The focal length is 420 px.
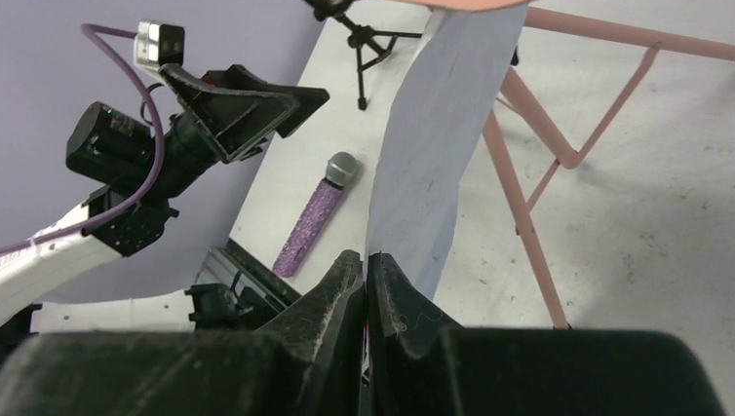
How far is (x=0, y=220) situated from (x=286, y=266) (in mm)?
475

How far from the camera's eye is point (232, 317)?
0.67 metres

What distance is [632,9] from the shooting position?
0.49 metres

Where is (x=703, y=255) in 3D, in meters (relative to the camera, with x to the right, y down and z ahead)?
(0.308, 0.044, 0.379)

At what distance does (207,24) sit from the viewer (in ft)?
2.68

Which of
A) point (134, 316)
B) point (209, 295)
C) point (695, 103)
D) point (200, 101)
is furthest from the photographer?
point (209, 295)

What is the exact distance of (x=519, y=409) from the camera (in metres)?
0.03

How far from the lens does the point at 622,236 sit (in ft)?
1.41

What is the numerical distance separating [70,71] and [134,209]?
0.42m

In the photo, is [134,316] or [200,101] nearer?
[200,101]

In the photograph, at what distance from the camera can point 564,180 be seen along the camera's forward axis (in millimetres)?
485

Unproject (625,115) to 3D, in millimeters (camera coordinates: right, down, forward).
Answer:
(287, -103, 461)

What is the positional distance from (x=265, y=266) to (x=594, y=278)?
0.58 metres

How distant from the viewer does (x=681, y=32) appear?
0.45 meters

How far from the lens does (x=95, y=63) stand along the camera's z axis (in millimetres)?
722

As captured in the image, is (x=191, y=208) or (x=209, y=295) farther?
(x=191, y=208)

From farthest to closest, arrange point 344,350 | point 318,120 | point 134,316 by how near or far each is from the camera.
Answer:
point 318,120, point 134,316, point 344,350

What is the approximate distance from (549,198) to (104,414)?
51.8 centimetres

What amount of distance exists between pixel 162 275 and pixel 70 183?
0.26 meters

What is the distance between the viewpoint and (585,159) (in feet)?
1.56

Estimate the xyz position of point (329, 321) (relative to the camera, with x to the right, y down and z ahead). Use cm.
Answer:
(-0.7, 2.2, 8.2)

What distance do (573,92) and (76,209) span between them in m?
0.60

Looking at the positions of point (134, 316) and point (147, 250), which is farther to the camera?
point (147, 250)
